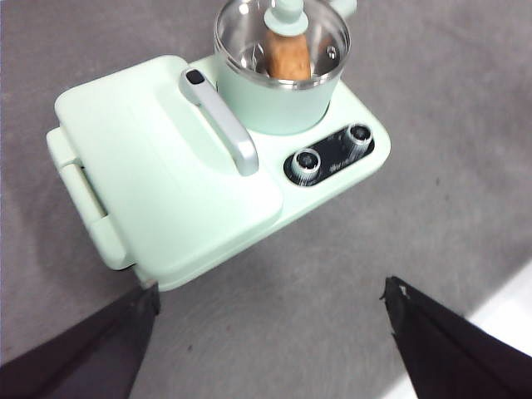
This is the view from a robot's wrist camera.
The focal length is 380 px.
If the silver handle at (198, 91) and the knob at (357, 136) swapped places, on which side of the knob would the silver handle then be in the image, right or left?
Right.
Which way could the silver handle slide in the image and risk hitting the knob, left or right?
Right.
